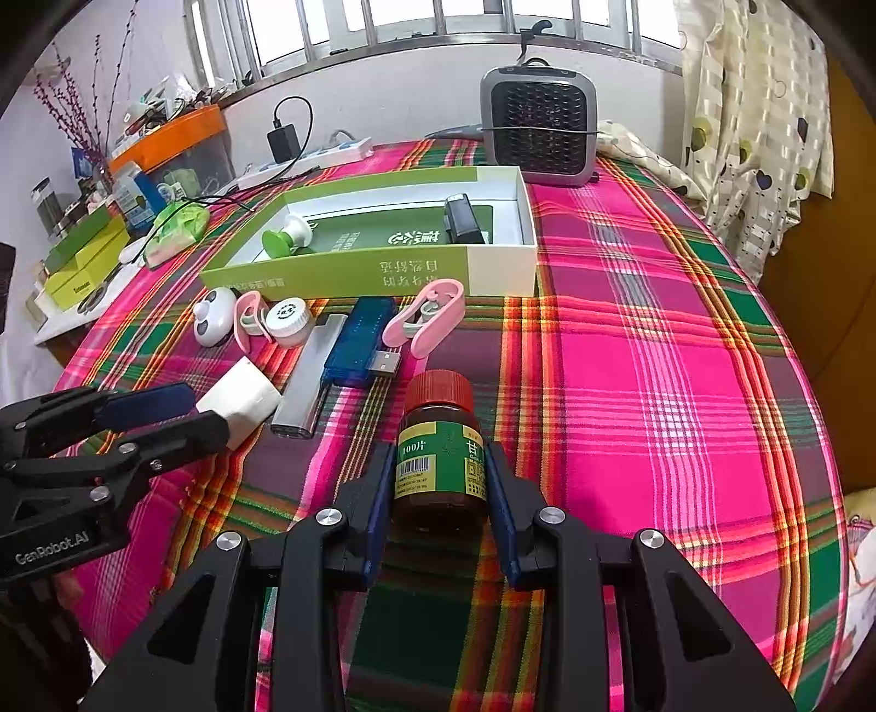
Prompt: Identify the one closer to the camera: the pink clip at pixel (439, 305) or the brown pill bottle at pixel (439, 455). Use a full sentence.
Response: Between the pink clip at pixel (439, 305) and the brown pill bottle at pixel (439, 455), the one more in the foreground is the brown pill bottle.

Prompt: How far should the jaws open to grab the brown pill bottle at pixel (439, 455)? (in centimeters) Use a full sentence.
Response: The breadth of the brown pill bottle at pixel (439, 455) is about 2.8 cm.

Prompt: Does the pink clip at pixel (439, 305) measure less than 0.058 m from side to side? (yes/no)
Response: Yes.

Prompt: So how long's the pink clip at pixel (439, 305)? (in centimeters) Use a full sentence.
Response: The object referred to as the pink clip at pixel (439, 305) is roughly 4.5 cm long.

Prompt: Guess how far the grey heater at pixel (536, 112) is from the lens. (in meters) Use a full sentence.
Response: The camera sees the grey heater at pixel (536, 112) at a depth of 0.241 m.

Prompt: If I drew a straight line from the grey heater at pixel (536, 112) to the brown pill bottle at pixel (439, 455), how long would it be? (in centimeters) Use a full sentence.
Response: The grey heater at pixel (536, 112) and the brown pill bottle at pixel (439, 455) are 31.8 cm apart.

